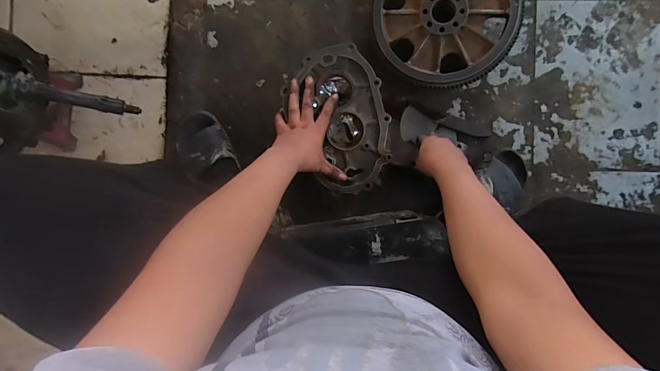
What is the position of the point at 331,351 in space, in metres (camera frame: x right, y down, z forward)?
(0.002, 0.139, 0.287)

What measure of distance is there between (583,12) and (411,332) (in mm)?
835

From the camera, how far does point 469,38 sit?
0.715 meters

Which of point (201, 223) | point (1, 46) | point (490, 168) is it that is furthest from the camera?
point (490, 168)

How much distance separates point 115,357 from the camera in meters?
0.236

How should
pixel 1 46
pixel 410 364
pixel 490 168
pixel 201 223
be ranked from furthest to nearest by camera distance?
pixel 490 168 > pixel 1 46 > pixel 201 223 > pixel 410 364

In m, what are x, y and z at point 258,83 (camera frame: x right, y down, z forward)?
(-0.166, -0.237, 0.796)

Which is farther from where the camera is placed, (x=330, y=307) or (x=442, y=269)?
(x=442, y=269)

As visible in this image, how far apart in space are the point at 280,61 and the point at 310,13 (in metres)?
0.128

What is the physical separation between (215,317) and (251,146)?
52.0 cm

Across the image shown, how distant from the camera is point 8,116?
53.8cm

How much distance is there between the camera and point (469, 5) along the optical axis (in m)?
0.713

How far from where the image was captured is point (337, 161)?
0.653 metres

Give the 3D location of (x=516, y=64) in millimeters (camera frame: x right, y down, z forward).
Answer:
(423, -275, 779)

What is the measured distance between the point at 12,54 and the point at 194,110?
1.042 ft

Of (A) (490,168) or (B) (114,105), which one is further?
(A) (490,168)

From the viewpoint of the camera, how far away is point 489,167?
74.7cm

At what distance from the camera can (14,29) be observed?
77.8 centimetres

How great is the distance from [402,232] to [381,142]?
171mm

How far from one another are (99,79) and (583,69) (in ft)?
3.619

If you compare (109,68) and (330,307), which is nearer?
(330,307)

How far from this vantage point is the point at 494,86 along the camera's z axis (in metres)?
0.783

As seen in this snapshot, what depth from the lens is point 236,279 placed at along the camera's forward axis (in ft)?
1.222
